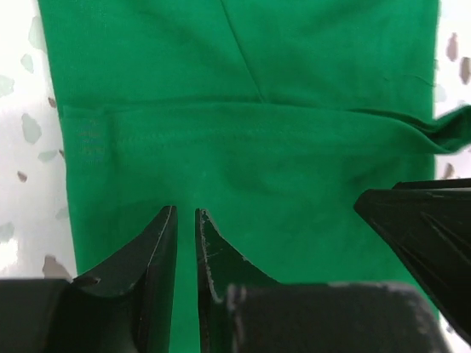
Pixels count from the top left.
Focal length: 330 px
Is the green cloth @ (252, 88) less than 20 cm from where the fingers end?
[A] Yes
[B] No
A
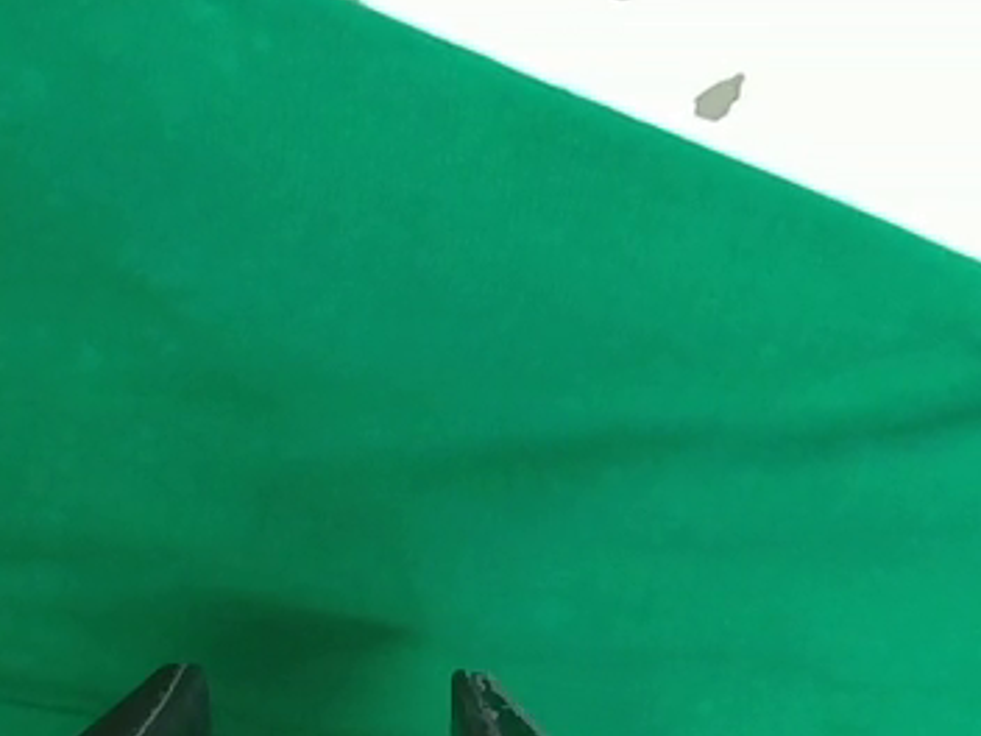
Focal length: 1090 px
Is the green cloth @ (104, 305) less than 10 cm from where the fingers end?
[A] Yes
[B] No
A
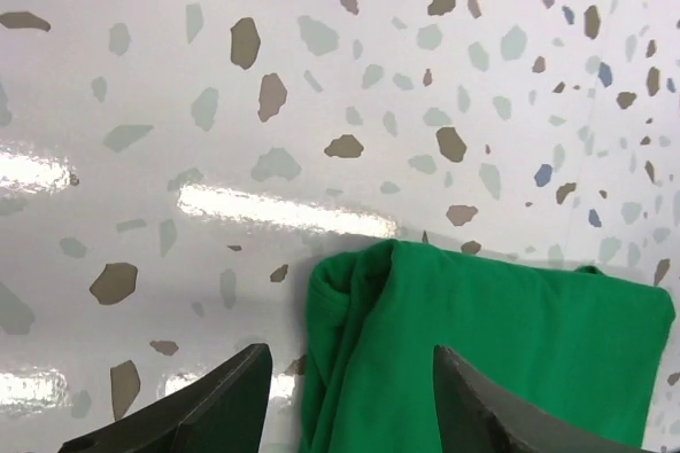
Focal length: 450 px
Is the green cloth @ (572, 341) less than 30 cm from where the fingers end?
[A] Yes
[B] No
A
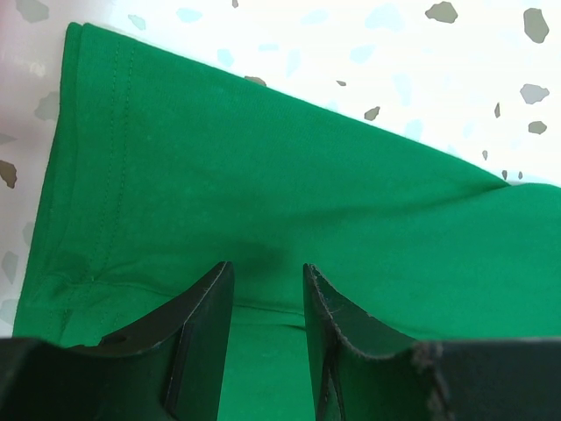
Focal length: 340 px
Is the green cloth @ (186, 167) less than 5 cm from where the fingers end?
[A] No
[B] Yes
A
